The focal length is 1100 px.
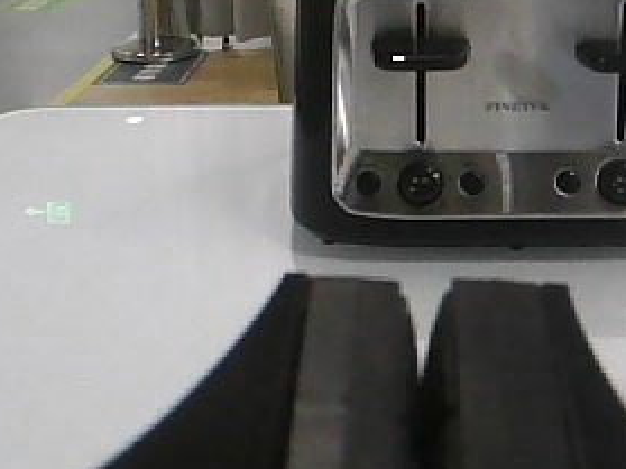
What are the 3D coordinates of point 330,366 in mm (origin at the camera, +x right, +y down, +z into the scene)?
(2, 11, 98)

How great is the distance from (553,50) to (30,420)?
1.070ft

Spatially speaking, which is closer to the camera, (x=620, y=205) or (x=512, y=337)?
(x=512, y=337)

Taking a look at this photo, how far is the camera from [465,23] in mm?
599

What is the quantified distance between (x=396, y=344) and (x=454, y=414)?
1.4 cm

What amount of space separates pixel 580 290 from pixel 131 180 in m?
0.34

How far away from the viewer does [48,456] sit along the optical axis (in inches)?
19.22

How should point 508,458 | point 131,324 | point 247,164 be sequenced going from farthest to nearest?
point 247,164, point 131,324, point 508,458

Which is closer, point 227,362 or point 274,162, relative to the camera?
point 227,362

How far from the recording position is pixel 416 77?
24.12 inches

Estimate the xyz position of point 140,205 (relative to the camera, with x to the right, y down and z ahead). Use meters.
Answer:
(-0.114, -0.020, 0.749)

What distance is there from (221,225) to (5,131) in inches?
11.02

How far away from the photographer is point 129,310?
60.9 cm

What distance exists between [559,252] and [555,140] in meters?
0.07

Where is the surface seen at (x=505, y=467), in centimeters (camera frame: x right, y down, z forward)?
(1.5, 1.7, 8.5)

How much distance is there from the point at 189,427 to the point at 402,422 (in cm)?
1.8

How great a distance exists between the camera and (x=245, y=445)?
0.282 feet

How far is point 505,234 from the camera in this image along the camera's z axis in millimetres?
637

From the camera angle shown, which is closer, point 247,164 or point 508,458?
point 508,458

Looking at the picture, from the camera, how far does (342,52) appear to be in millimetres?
612

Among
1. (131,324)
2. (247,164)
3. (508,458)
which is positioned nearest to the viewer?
(508,458)

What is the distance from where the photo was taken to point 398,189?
63.2cm

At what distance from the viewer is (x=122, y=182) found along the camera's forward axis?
31.11 inches
